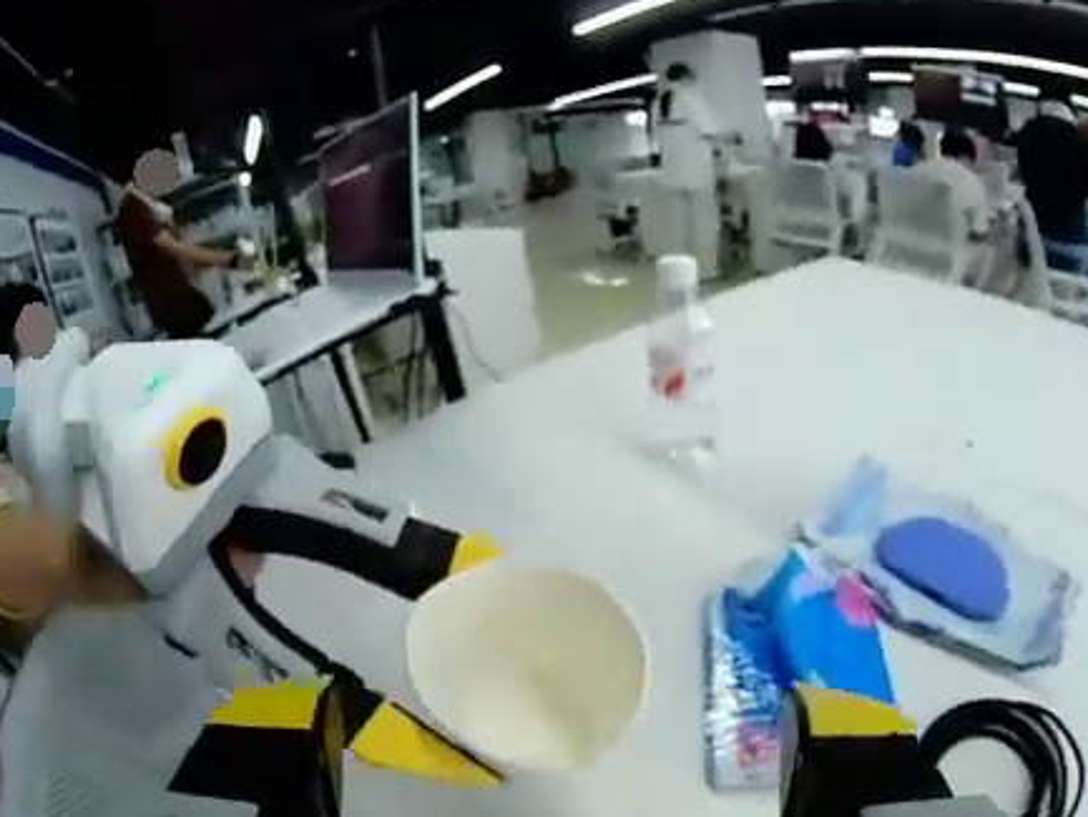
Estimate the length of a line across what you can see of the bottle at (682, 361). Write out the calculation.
Real span ≈ 5.2 cm
Edge pixels: (649, 361), (712, 361)
Span in pixels = 712 − 649 = 63 px
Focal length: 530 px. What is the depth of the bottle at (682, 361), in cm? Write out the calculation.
Distance = focal length × real span ÷ span in pixels = 530 × 5.2 ÷ 63 = 43.7 cm
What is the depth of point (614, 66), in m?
4.381
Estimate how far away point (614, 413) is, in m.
0.562
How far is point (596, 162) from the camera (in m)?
4.889
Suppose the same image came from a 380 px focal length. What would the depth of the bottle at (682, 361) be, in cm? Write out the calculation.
Distance = focal length × real span ÷ span in pixels = 380 × 5.2 ÷ 63 = 31.4 cm
